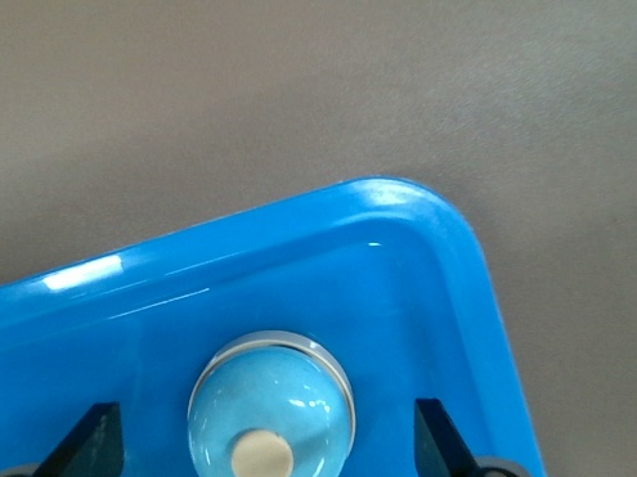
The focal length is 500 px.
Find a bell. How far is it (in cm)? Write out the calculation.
Pixel: (269, 422)
Endpoints: (188, 429), (354, 418)
Apparent size = sqrt((354 - 188)^2 + (429 - 418)^2) = 166 px
Physical size: about 5.9 cm
Depth = focal length * physical size / apparent size = 500 * 5.9 / 166 = 17.8 cm
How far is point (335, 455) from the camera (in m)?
0.171
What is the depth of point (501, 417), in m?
0.168
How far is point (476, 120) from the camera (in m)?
0.196
